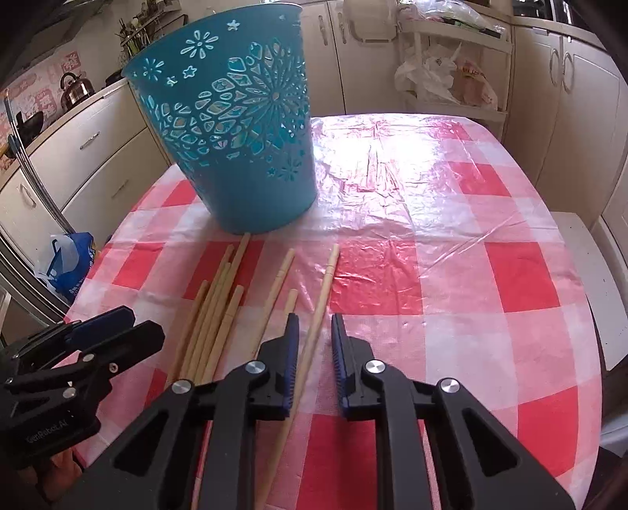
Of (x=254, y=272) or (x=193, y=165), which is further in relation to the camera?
(x=254, y=272)

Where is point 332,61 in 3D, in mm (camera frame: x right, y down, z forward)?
(65, -802, 711)

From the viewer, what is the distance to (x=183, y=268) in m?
0.18

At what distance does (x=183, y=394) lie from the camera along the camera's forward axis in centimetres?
6.1

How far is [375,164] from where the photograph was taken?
220mm

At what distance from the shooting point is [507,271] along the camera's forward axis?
0.413 ft

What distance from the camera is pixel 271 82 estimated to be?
0.10 m

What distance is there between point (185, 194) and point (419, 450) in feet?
1.01

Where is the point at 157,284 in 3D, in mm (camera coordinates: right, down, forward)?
(-134, 18, 173)

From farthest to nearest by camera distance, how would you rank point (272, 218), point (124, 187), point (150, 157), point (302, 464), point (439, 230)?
point (150, 157) > point (124, 187) > point (272, 218) > point (439, 230) > point (302, 464)

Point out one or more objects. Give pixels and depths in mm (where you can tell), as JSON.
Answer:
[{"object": "teal cut-out basket", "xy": [236, 137], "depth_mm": 119}, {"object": "blue bag", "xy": [67, 259]}]

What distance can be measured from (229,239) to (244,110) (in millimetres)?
109

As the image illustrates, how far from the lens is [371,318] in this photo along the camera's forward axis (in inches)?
5.08

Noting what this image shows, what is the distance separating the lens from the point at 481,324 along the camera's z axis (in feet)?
0.36

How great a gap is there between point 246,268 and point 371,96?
0.98 meters

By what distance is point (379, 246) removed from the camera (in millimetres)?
160

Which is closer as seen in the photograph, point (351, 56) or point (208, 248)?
point (208, 248)

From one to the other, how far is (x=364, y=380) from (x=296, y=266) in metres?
0.10
